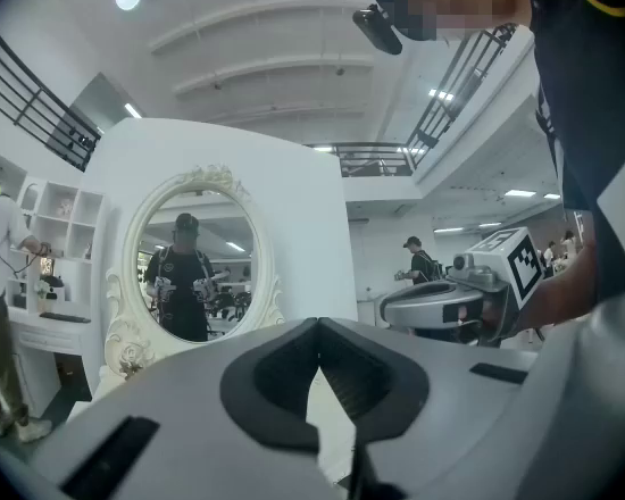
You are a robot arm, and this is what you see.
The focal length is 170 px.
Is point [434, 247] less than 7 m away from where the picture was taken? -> Yes.
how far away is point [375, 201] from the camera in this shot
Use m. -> 2.989 m.
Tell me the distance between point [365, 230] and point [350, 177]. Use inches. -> 53.1 in.
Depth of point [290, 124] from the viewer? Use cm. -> 439.6 cm.
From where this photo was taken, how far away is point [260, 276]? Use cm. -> 72.8 cm.
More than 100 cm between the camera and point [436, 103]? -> Yes.
